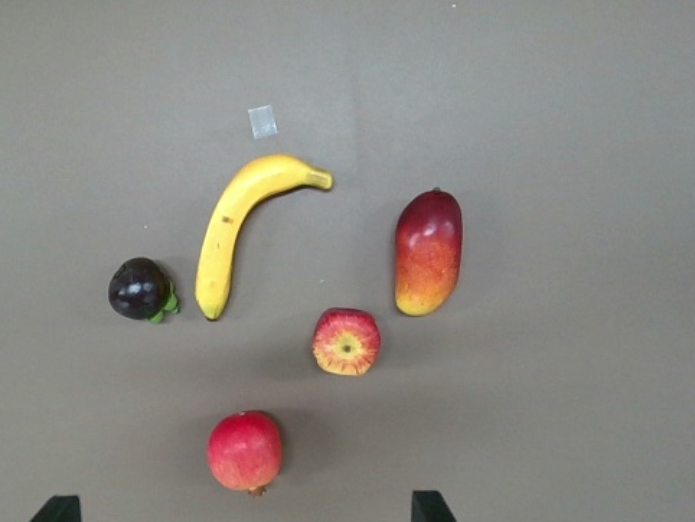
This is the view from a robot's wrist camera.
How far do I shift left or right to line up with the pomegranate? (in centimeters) 2.8 centimeters left
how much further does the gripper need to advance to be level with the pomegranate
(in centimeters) roughly 37.1 centimeters
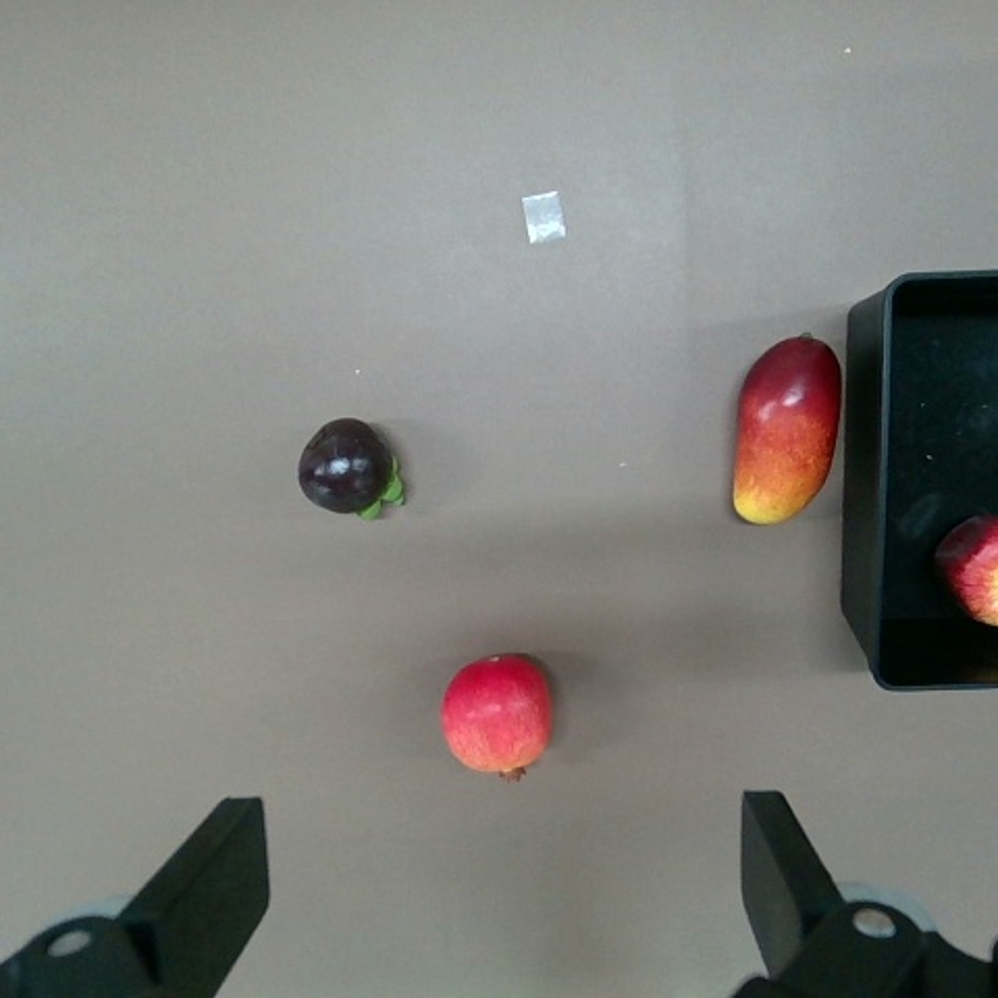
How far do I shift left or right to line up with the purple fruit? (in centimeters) 12.6 centimeters left
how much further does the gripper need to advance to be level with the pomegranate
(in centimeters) roughly 35.4 centimeters
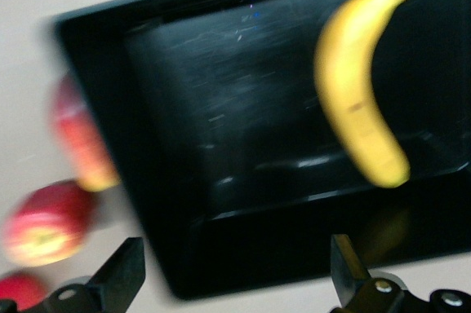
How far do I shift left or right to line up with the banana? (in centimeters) 9.4 centimeters right
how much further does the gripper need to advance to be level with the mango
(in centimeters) roughly 10.0 centimeters
